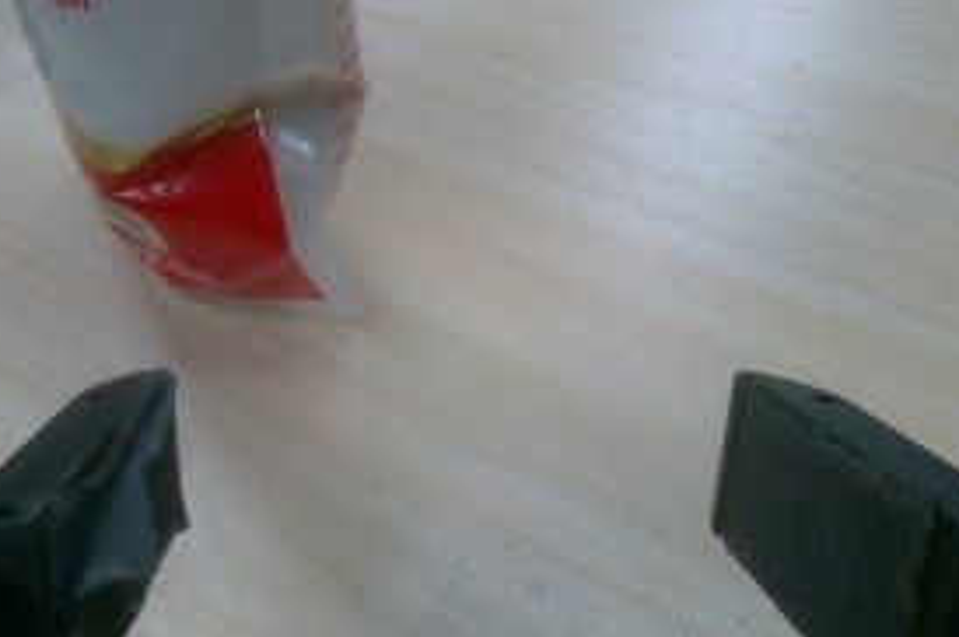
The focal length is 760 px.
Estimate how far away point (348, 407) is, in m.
0.174
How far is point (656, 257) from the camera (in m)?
0.198
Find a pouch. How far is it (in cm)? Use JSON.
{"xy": [197, 99], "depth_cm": 12.9}
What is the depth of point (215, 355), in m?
0.185
